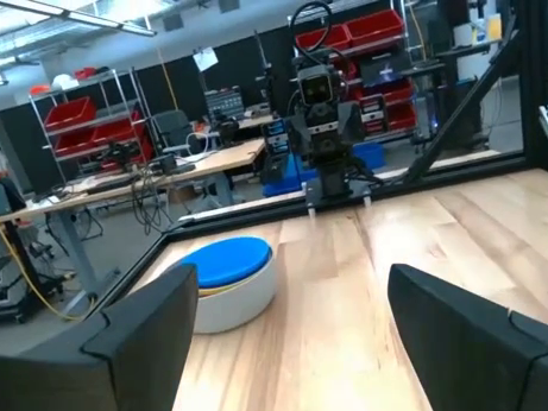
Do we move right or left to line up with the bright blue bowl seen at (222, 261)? left
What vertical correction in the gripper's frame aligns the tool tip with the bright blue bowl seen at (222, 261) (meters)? down by 0.167
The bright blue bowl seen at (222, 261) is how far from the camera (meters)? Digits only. 0.496
